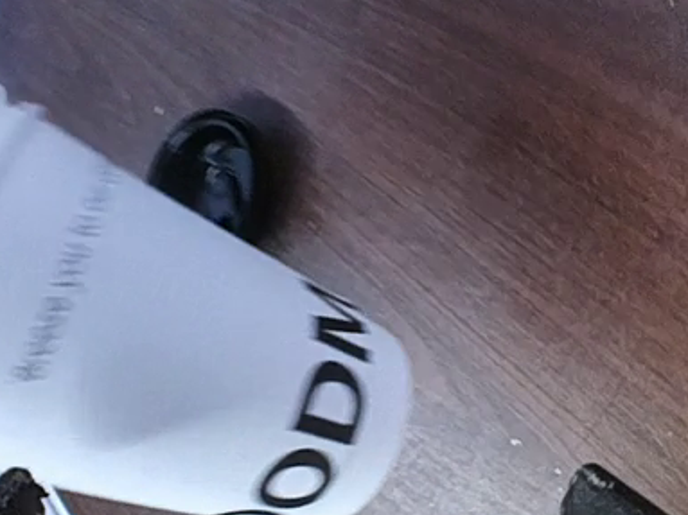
Question: how much further back is the surface at (458, 444) compared to the surface at (669, 13)
I need it in cm.
Answer: 4.2

Question: how much further back is the surface at (599, 192) compared to the surface at (124, 368)
I need it in cm.
Answer: 12.1

Question: how much further back is the surface at (264, 27) compared to the surface at (548, 449)
I need it in cm.
Answer: 9.1

Question: How far back from the lens is the surface at (581, 381), in cm?
Answer: 22.8

Question: Kindly provide the distance between the surface at (264, 27) and the surface at (581, 381). I need it in cm.
Answer: 24.5

